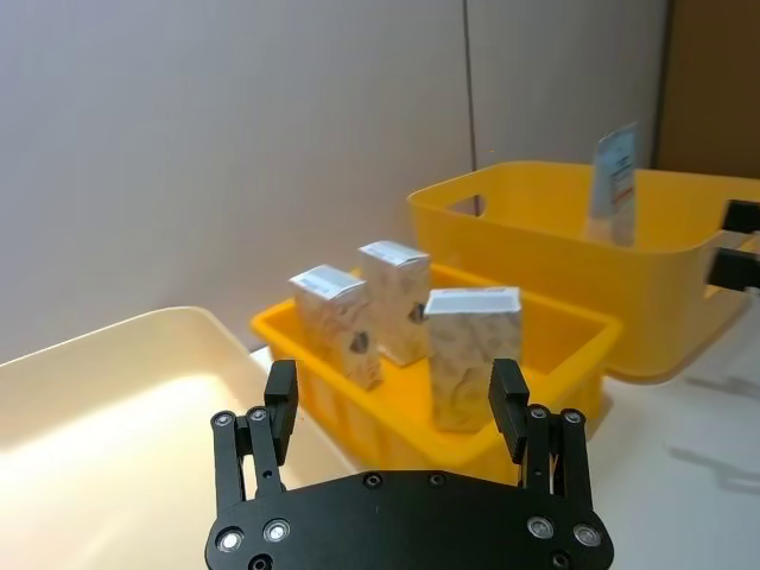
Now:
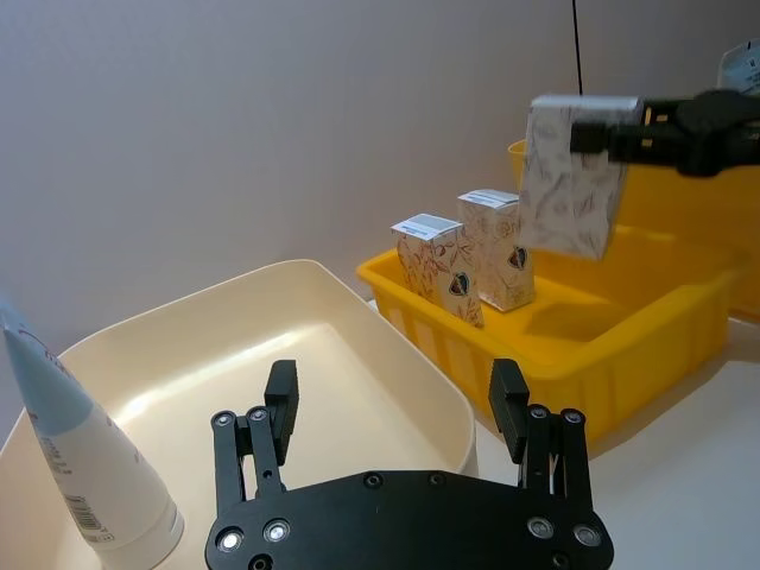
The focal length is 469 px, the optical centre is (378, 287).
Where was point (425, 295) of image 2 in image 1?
[323, 352]
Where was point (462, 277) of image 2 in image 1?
[363, 335]
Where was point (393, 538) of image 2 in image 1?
on the gripper
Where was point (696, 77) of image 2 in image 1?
[569, 143]
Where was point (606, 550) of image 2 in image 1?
on the gripper
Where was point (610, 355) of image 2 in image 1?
hidden
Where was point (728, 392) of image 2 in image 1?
[605, 454]
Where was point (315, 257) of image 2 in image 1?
[204, 302]
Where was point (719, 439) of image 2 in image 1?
[600, 505]
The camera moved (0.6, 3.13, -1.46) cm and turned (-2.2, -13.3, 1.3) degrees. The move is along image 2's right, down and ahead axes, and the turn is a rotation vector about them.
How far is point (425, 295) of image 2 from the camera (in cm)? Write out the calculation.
Match in image 1: (323, 352)
Lens distortion: small
Without the rotation = (323, 352) rotated by (2.2, 13.3, -1.3) degrees = (434, 334)
Shift in y = 334 − 295 = 39 px
Pixels from centre = 334 − 287 = 47 px
Depth = (focal length × move down − pixels from centre × move ahead) / shift = (469 × 3.13 − 47 × (-1.46)) / 39 = (1467.97 − (-68.62)) / 39 = 1536.59 / 39 = 39.4 cm
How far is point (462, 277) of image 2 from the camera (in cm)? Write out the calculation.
Match in image 1: (363, 335)
Lens distortion: small
Without the rotation = (363, 335) rotated by (2.2, 13.3, -1.3) degrees = (474, 317)
Shift in y = 317 − 277 = 40 px
Pixels from centre = 317 − 287 = 30 px
Depth = (focal length × move down − pixels from centre × move ahead) / shift = (469 × 3.13 − 30 × (-1.46)) / 40 = (1467.97 − (-43.8)) / 40 = 1511.77 / 40 = 37.8 cm
